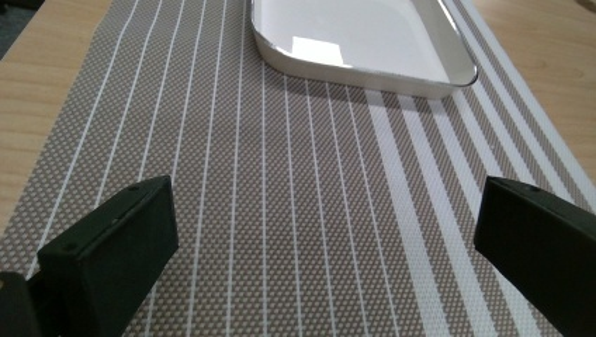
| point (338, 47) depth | 20.7 cm. |
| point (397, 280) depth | 12.8 cm. |
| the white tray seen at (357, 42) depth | 21.5 cm. |
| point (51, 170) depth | 11.7 cm. |
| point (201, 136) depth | 14.2 cm. |
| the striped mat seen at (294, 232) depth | 12.8 cm. |
